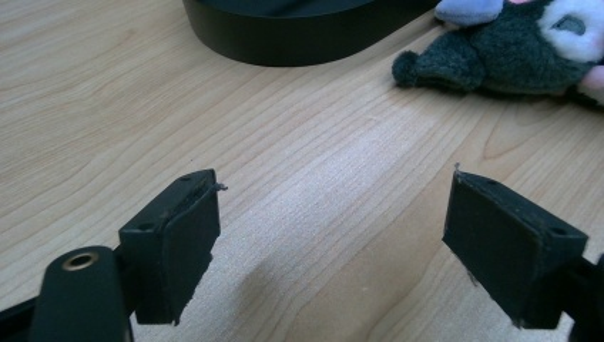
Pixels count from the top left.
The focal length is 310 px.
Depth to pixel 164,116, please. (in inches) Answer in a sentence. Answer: From the viewpoint of this photo, pixel 164,116 is 6.5in away.
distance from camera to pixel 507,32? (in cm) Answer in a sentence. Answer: Relative to the camera, pixel 507,32 sits at a depth of 13.7cm.
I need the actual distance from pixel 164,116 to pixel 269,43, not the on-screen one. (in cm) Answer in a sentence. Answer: distance from pixel 164,116 to pixel 269,43 is roughly 7.0cm
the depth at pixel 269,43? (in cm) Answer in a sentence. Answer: In camera coordinates, pixel 269,43 has a depth of 17.2cm.
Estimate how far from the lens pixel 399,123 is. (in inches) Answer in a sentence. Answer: The z-distance from the camera to pixel 399,123 is 6.1in.
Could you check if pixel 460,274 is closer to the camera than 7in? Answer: yes
